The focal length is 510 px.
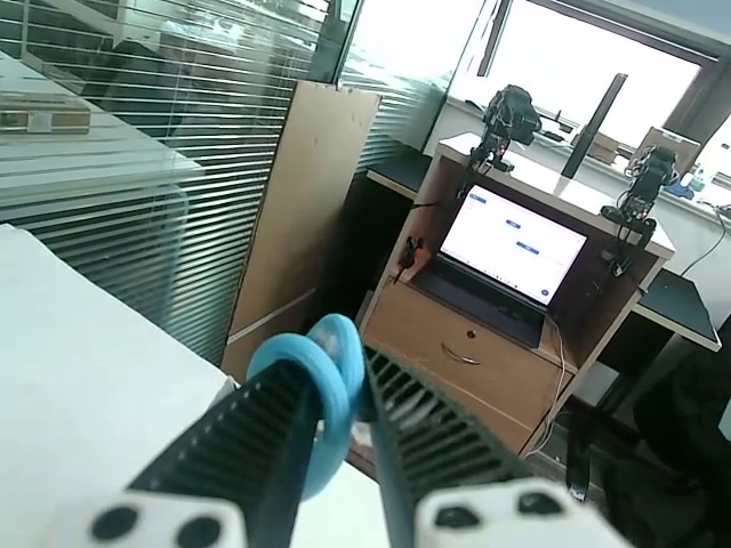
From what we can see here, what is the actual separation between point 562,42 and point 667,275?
102.3 centimetres

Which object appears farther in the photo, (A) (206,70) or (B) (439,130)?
(B) (439,130)

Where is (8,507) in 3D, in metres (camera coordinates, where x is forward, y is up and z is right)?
(0.398, -0.182, -0.288)

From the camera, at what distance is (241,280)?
4.338 ft

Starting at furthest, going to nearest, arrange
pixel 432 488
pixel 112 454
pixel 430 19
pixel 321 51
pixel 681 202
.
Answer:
pixel 681 202
pixel 430 19
pixel 321 51
pixel 112 454
pixel 432 488

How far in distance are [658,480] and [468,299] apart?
128.1 centimetres

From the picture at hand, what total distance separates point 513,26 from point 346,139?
115.2 centimetres

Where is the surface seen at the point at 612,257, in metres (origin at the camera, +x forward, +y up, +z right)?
(1.267, 0.042, 0.581)

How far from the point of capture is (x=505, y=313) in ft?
4.32

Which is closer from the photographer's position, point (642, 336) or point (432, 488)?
point (432, 488)

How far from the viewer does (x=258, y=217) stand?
4.108 ft

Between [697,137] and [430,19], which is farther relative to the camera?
[697,137]

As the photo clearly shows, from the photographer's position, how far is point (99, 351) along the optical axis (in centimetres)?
57.6

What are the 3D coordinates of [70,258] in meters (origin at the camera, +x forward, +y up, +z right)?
(0.876, 0.027, -0.519)

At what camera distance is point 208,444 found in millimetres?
93

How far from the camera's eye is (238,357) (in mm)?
1479

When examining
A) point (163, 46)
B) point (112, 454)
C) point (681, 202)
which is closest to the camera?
point (112, 454)

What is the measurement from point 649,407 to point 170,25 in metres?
1.92

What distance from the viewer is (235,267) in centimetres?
127.8

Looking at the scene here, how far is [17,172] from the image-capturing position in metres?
0.74

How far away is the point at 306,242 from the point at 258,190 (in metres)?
0.34

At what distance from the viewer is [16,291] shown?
0.61 meters

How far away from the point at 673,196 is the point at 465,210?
1.08 m
